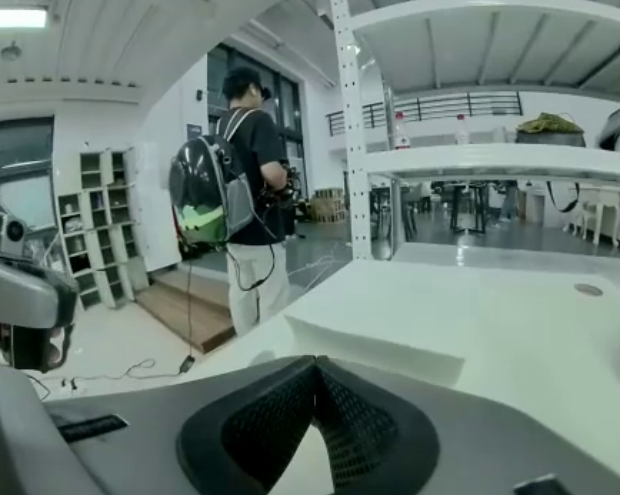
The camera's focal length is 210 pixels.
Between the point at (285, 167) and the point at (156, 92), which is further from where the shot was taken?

the point at (156, 92)

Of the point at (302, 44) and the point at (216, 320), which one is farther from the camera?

the point at (302, 44)

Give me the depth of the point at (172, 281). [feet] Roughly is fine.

7ft

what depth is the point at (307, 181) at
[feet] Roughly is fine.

18ft

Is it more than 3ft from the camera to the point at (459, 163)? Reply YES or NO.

NO

